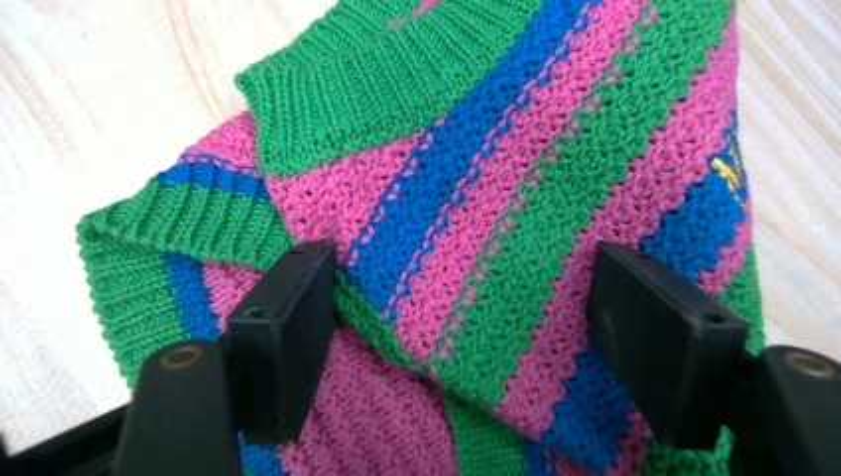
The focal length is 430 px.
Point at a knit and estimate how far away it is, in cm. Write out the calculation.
Location: (496, 209)
Edges: (78, 237), (750, 237)
Apparent span = 750 − 78 = 672 px
Real span ≈ 13.2 cm
Depth = focal length × real span ÷ apparent span = 430 × 13.2 ÷ 672 = 8.4 cm
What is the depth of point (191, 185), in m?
0.092
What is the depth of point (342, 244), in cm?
8.8
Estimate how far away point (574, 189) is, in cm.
8.3
